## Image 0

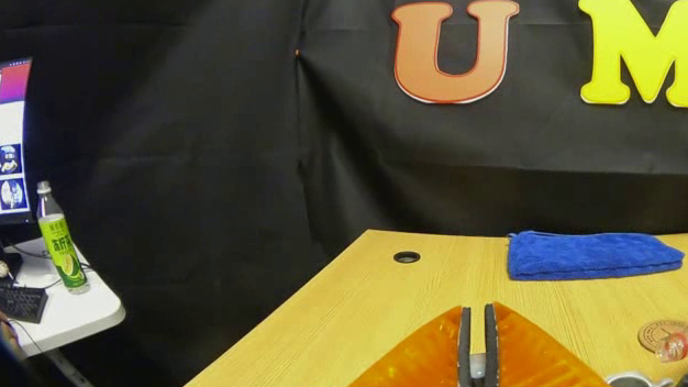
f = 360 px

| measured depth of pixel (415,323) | 44.0 centimeters. |
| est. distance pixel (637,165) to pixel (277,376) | 75.1 centimeters. |
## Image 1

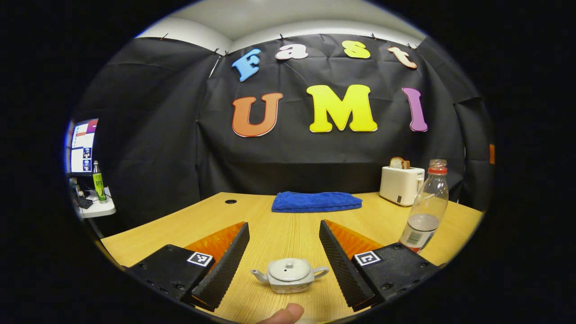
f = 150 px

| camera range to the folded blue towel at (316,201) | 49.3 centimeters. |
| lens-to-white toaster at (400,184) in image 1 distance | 40.2 centimeters. |
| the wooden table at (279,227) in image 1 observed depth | 36.2 centimeters. |
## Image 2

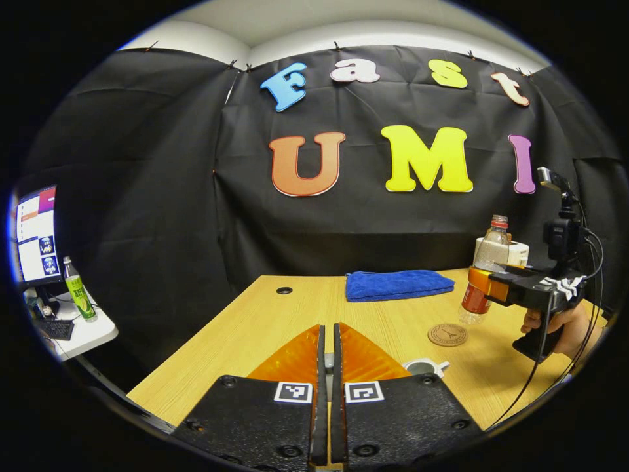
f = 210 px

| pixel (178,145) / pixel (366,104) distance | 77.3 centimeters. |
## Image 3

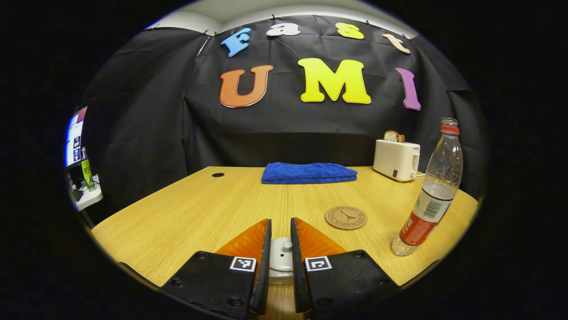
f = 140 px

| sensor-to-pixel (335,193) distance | 36.2 centimeters. |
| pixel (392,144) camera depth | 39.9 centimeters. |
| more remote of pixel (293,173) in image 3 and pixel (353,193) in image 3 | Pixel (293,173) in image 3. |
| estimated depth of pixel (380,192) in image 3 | 32.5 centimeters. |
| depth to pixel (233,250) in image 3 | 7.9 centimeters. |
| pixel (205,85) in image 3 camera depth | 62.8 centimeters. |
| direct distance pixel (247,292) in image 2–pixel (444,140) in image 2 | 92.5 centimeters. |
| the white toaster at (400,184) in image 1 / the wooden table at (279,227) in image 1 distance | 45.5 centimeters. |
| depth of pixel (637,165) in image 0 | 51.8 centimeters. |
